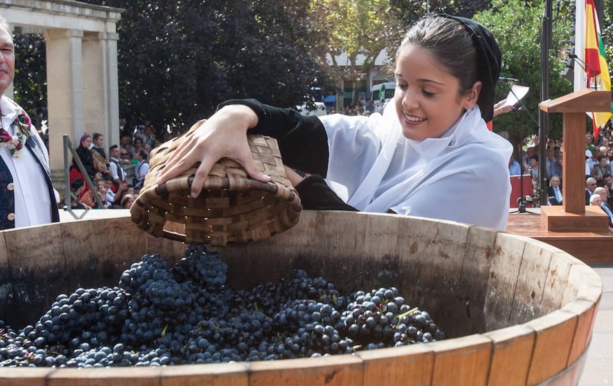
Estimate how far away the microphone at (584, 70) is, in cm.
761.7
